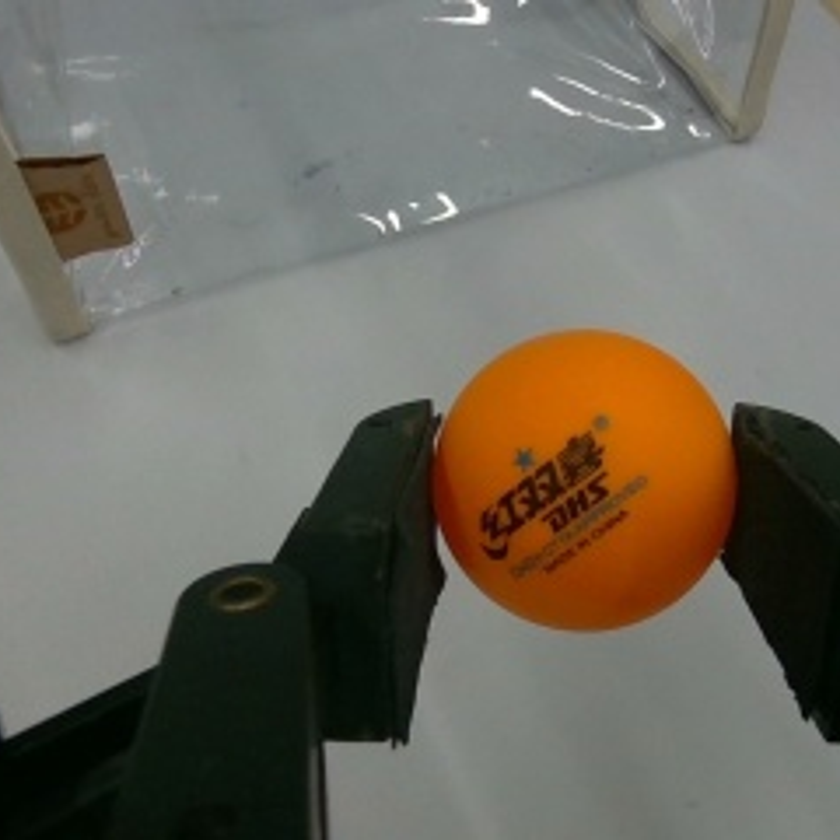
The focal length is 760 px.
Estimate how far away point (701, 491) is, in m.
0.09
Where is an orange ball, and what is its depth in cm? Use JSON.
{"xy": [586, 477], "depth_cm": 8.0}
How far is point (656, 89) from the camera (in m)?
0.29
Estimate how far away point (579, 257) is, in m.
0.25
